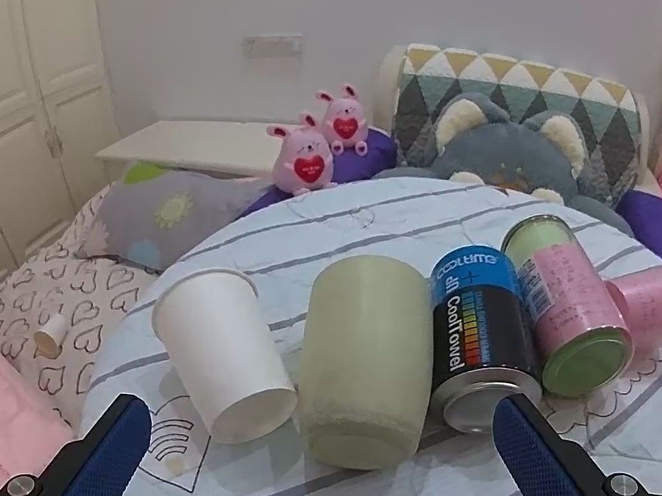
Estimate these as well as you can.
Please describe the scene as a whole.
A white cup, a pale green cylindrical object and several can-shaped containers are arranged on a light surface with grey stripes, and two dark gripper tips are visible at the lower edge. Behind them are two pink plush toys with red hearts, a large grey plush toy and a cushion patterned with triangles. White cabinet doors stand to the left, and a pale wall forms the background.
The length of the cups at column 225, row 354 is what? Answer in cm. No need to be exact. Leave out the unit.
10
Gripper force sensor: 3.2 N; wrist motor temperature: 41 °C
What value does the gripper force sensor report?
The gripper force sensor reports 3.2 N.
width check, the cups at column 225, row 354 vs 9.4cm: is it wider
no
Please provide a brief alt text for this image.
Gripper before a cup, cans and plush toys
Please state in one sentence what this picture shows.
The picture shows a robotic gripper facing a white cup, a pale green cylindrical object and several cans on a striped, light-coloured fabric surface, with plush toys behind them.
